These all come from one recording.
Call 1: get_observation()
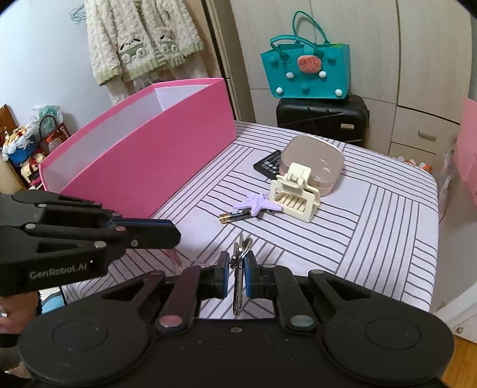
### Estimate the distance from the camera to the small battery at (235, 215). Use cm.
Depth: 24 centimetres.

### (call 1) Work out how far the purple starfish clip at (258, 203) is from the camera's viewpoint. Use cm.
It's about 24 centimetres away.

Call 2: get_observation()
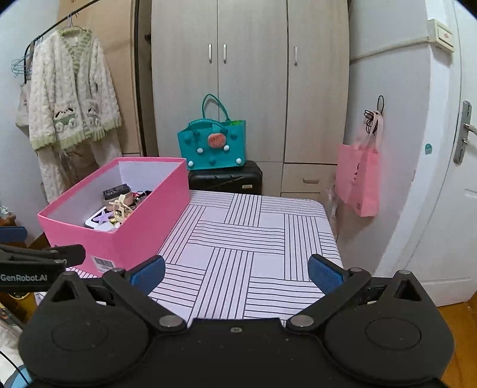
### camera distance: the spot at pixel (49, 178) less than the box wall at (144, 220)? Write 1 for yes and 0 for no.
0

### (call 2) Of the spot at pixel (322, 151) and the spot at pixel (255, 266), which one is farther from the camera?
The spot at pixel (322, 151) is further away.

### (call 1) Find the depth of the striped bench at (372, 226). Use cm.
Looks like 20 centimetres.

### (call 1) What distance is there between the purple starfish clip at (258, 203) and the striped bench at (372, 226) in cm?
roughly 13 centimetres

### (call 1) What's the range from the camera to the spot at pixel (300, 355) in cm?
Its depth is about 4 centimetres.

